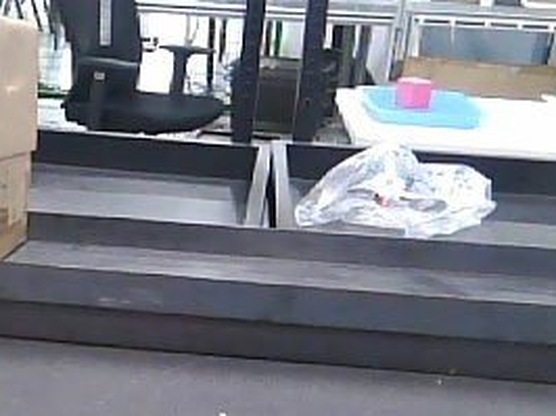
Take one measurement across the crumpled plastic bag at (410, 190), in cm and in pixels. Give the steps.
True span ~ 27.7 cm
Opposite edges: (314, 182), (493, 197)
Span in pixels = sqrt((493 - 314)**2 + (197 - 182)**2) = 180 px
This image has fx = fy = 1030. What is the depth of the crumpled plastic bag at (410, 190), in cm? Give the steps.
Depth = focal length * true span / span in pixels = 1030 * 27.7 / 180 = 158.5 cm
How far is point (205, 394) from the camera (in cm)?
87.5
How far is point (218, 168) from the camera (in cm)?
183.7
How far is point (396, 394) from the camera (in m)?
0.890
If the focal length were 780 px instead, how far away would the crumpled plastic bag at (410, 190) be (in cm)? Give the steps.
Depth = focal length * true span / span in pixels = 780 * 27.7 / 180 = 120.0 cm
